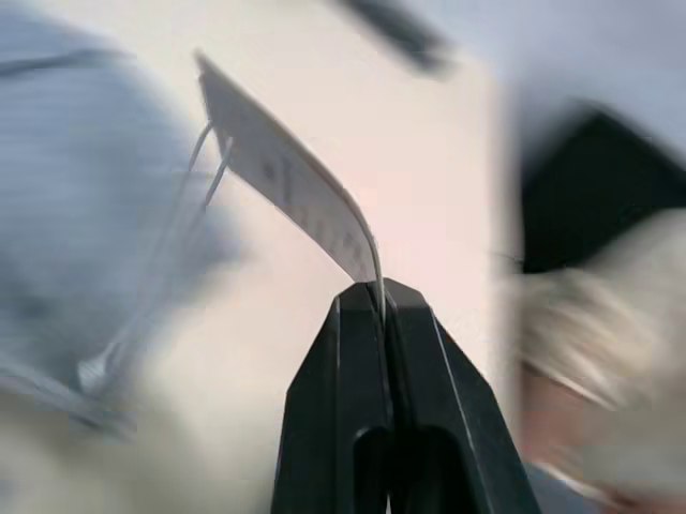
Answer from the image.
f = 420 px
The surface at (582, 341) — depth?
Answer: Around 49.4 cm.
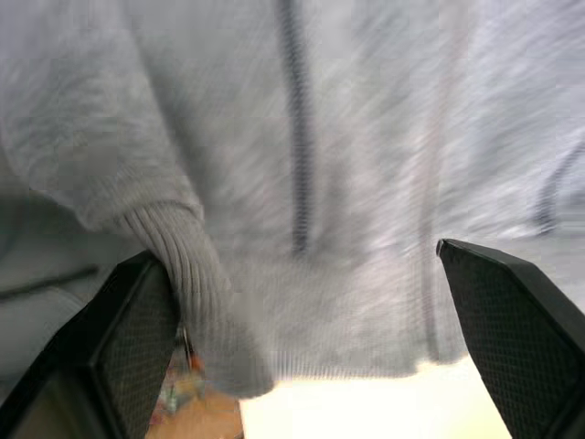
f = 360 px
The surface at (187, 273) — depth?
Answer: Around 7.8 cm.
